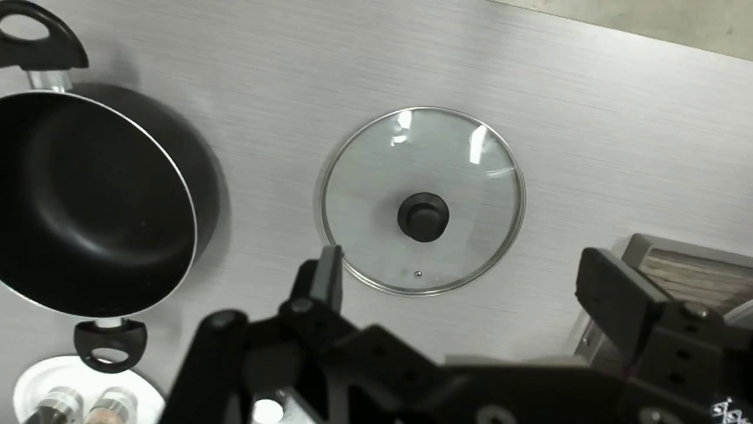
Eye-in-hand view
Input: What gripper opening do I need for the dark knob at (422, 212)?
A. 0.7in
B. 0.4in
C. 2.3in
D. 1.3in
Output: C
